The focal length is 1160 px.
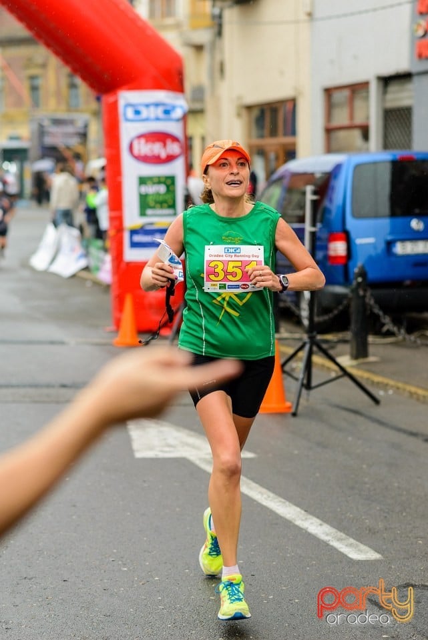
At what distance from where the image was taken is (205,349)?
192 inches

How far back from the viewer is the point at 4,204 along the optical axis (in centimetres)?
2717

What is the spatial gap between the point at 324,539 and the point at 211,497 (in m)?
1.25

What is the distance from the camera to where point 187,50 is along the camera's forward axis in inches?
1919

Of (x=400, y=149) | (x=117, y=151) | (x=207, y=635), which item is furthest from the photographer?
(x=400, y=149)

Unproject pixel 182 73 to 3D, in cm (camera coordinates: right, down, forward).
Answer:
(-38, -297, 1401)

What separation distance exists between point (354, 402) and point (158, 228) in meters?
4.92

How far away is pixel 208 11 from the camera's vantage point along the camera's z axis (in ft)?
148

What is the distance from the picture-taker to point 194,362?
193 inches

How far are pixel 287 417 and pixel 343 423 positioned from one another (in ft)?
1.61

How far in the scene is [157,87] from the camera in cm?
1373

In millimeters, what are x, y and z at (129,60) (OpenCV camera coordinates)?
(-972, -3004, 13445)

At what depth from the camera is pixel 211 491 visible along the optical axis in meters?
4.84

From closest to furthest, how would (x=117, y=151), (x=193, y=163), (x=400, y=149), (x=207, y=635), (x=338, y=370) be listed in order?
(x=207, y=635) < (x=338, y=370) < (x=117, y=151) < (x=400, y=149) < (x=193, y=163)

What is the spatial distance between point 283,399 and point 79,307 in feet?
28.2

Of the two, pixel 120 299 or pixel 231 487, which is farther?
pixel 120 299

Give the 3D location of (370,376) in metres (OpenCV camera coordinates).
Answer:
(1.46, 0.53, 10.87)

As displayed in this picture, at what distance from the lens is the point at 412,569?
5.42m

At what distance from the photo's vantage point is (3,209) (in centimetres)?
2678

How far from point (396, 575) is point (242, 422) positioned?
3.59 feet

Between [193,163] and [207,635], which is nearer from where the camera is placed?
[207,635]

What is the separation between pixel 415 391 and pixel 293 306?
11.2 feet

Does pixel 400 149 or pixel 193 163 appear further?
pixel 193 163
